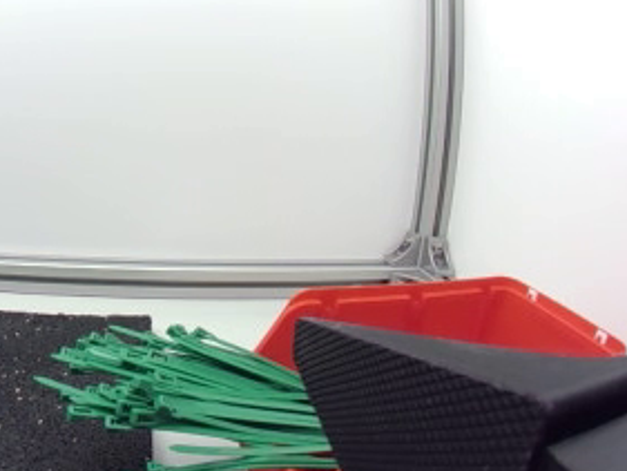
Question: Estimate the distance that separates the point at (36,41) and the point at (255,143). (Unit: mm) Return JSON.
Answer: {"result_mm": 296}

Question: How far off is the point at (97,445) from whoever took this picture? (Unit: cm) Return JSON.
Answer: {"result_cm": 30.3}

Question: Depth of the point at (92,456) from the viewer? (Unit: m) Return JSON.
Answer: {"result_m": 0.291}

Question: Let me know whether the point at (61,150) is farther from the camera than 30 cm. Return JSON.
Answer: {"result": true}

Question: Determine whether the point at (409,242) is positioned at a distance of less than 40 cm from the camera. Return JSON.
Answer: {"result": false}

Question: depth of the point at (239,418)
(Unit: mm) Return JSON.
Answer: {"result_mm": 257}

